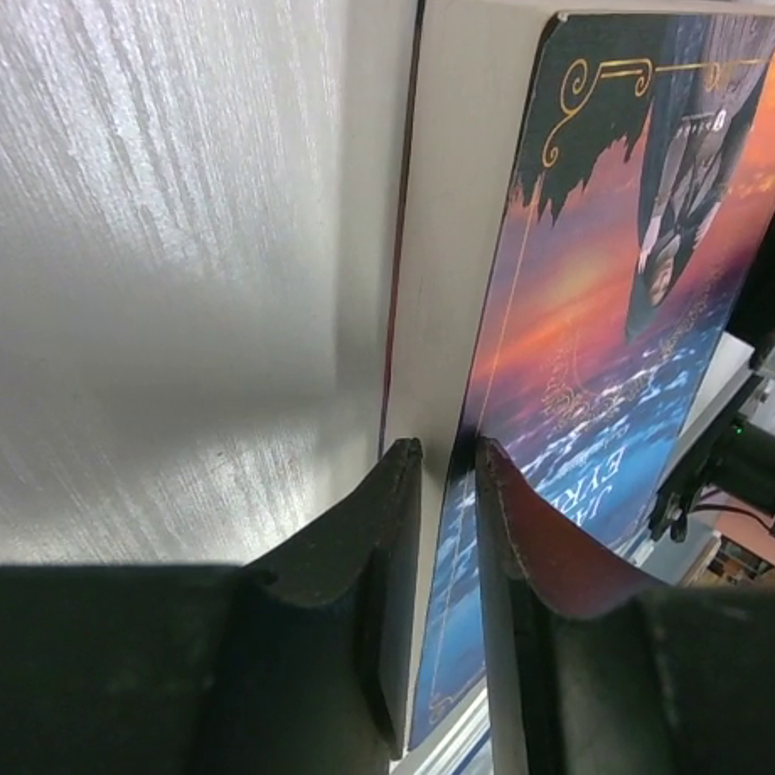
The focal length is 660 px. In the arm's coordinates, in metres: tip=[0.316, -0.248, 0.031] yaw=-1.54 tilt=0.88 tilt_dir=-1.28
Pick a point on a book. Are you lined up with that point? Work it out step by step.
Book: at (603, 147)
Where the gripper would land, going straight down: (388, 420)
Gap right in the picture: about 0.028 m
Gap up in the picture: about 0.065 m
Picture right, in the arm's axes = (cos(yaw), sin(yaw)) = (cos(-1.54), sin(-1.54)) = (0.031, -1.000)
Picture up, in the arm's axes = (-sin(yaw), cos(yaw)) = (1.000, 0.031)
Move = gap right * picture right + gap up * picture up = 0.028 * (0.031, -1.000) + 0.065 * (1.000, 0.031) = (0.066, -0.026) m
Target = tip + move = (0.316, -0.248) + (0.066, -0.026) = (0.382, -0.274) m
Length of the move = sqrt(0.066^2 + (-0.026)^2) = 0.071 m
Lined up (within 0.02 m)? 0.071 >= 0.02, so no
